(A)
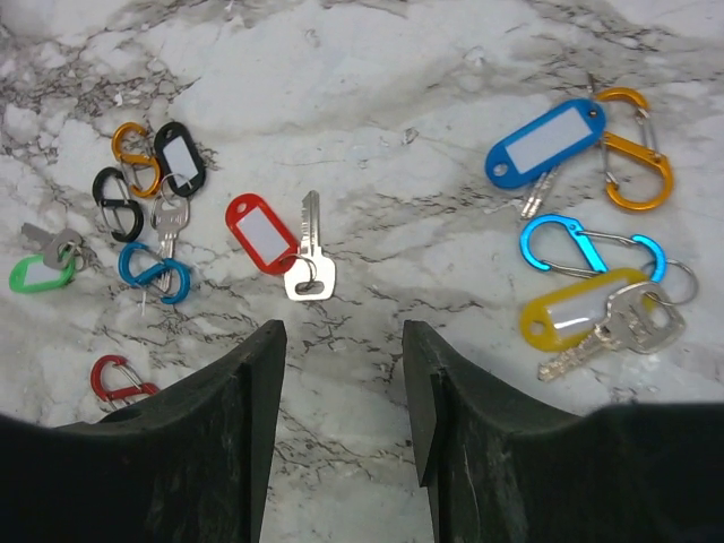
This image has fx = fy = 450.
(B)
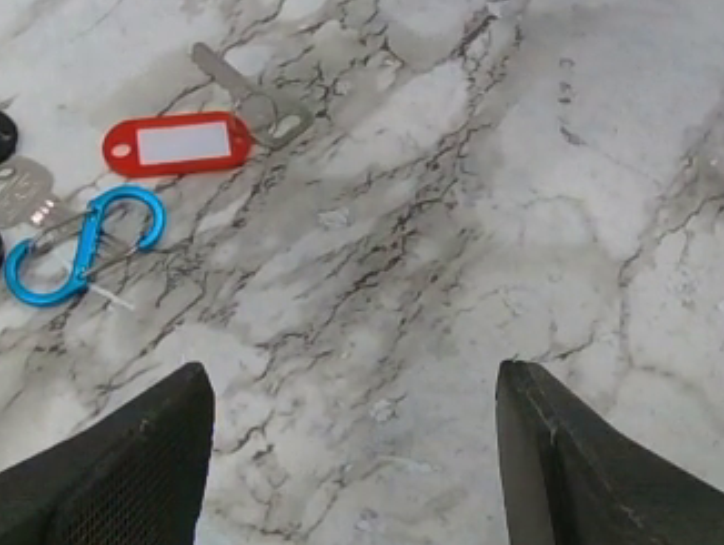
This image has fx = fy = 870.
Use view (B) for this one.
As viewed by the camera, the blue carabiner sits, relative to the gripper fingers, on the left.
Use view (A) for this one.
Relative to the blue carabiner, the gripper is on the right.
